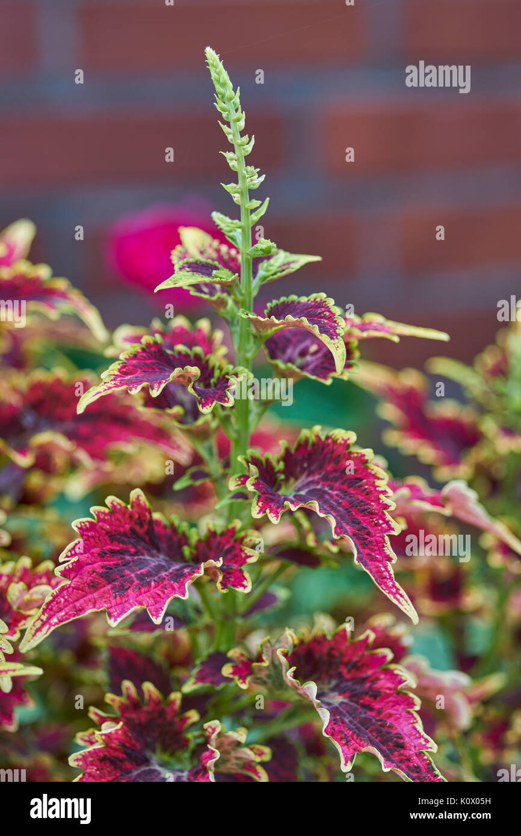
In reality, the red coleus leaf located at column 137, row 565 is 0.04 meters wide.
From the viewpoint of this photo, the red coleus leaf located at column 137, row 565 is 0.45 meters away.
